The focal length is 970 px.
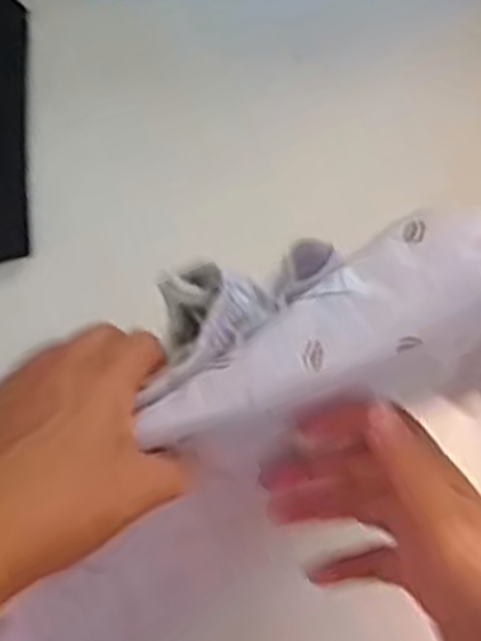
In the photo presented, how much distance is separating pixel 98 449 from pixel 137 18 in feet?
1.24

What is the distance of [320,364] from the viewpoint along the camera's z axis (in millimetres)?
386

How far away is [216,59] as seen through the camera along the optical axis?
65.2 centimetres

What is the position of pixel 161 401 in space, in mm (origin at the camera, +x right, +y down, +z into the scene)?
(-30, 30, 374)

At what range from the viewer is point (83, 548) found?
0.34m

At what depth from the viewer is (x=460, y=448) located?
58.3cm

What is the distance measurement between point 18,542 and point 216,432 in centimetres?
9.3

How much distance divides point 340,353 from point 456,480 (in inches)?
3.01

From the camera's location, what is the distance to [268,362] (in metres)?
0.38

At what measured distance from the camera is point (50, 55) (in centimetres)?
61.2

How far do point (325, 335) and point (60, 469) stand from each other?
117 mm

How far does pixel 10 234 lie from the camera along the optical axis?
572 mm

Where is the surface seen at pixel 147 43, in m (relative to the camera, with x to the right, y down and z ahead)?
(-0.062, -0.186, 0.637)

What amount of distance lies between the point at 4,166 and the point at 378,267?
284mm

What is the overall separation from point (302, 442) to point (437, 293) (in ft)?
0.37

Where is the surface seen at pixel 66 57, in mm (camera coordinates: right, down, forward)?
(-114, -172, 617)

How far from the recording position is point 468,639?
0.41 m

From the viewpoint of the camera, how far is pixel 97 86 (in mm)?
632
